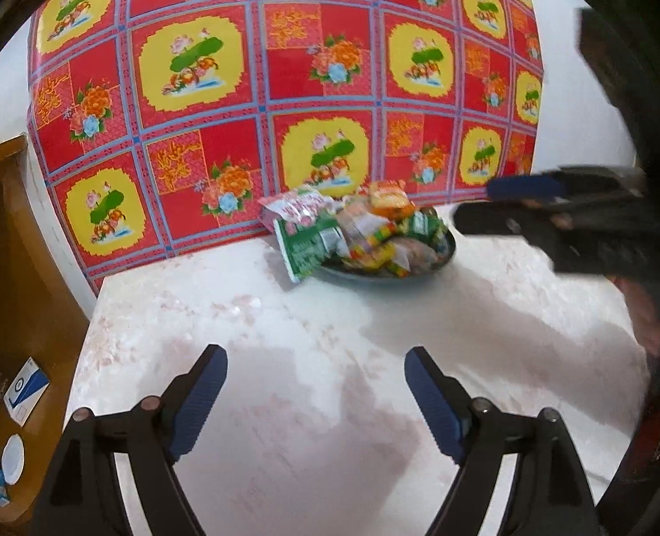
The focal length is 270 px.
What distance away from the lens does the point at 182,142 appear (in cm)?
23.9

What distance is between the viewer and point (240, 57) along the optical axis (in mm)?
207

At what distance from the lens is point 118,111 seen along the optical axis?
18.4 centimetres

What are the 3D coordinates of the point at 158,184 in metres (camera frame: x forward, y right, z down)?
(0.253, -0.197, -0.099)

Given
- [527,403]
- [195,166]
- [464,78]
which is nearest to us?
[527,403]

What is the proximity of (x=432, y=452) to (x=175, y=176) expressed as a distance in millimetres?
346

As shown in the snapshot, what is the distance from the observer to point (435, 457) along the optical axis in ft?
0.378

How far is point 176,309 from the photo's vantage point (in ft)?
0.707

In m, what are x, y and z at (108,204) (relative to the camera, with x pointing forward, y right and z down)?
(0.234, -0.265, -0.080)

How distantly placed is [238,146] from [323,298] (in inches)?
7.69

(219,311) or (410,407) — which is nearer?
(410,407)

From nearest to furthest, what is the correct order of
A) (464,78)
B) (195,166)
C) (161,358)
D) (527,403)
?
(527,403) → (161,358) → (195,166) → (464,78)

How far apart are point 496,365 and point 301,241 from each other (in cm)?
18.8

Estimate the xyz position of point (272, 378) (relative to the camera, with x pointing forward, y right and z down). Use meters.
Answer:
(0.163, -0.038, 0.073)

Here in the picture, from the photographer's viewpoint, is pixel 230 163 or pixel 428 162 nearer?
pixel 230 163

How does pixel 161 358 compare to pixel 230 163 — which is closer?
pixel 161 358

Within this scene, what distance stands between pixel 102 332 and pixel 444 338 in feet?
1.012

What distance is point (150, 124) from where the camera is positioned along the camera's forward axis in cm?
21.1

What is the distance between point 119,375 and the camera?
151mm

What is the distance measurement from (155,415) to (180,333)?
5.99 inches

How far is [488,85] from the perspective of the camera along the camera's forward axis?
12.29 inches

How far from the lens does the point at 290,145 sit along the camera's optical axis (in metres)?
0.290

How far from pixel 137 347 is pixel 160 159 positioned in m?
0.203
